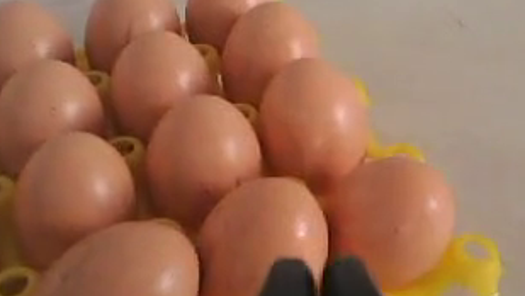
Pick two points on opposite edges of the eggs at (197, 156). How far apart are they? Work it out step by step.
Physical span ≈ 4.1 cm
Opposite edges: (150, 198), (243, 117)
Span in the image = sqrt((243 - 150)^2 + (198 - 117)^2) = 123 px
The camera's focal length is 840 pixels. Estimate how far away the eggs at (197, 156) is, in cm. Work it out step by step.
Depth = focal length * physical span / span in the image = 840 * 4.1 / 123 = 28.0 cm
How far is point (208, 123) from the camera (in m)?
0.273
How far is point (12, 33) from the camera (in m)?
0.340
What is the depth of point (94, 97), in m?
0.314
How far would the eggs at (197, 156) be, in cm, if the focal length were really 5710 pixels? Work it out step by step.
Depth = focal length * physical span / span in the image = 5710 * 4.1 / 123 = 190.3 cm
